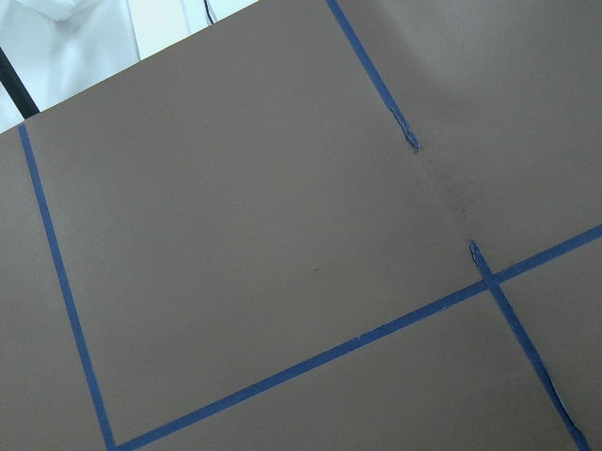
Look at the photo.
In this image, the depth of the surface at [312, 196] is roughly 0.456 m.
Seen from the camera, the surface at [122, 209] lies at a depth of 0.491 m.
Depth comparison of the surface at [457, 189] and the surface at [79, 66]: the farther is the surface at [79, 66].
